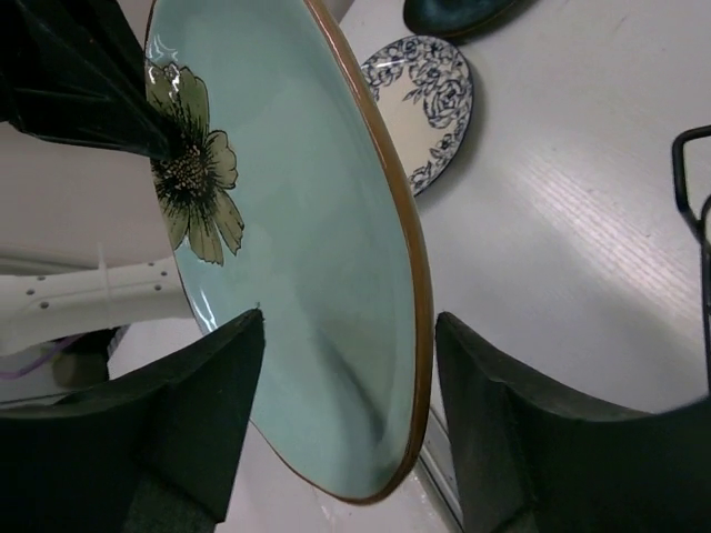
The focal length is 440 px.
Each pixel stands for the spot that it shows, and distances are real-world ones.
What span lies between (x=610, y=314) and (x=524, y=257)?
9.0 centimetres

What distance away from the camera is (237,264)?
0.21m

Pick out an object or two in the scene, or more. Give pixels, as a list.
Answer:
- dark glossy plate (461, 12)

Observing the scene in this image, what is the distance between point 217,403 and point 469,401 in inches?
2.35

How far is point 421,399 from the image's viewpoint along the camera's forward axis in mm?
116

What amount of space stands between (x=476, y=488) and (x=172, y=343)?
835mm

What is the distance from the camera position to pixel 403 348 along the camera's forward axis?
121 millimetres

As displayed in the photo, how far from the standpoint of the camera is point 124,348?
963mm

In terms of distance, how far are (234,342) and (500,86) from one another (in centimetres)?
44.0

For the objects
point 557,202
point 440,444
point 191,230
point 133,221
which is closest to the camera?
point 191,230

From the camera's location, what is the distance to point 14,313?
0.39 m

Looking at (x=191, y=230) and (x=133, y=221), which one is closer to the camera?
(x=191, y=230)

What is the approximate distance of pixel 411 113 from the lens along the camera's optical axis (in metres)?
0.52

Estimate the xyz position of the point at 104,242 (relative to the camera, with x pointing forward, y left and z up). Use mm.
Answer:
(754, 454, 36)

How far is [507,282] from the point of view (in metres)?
0.42

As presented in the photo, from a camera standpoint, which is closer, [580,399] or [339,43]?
[580,399]

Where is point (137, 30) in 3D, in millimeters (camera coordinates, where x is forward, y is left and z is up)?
(553, 292, 299)

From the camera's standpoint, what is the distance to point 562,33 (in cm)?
42.5
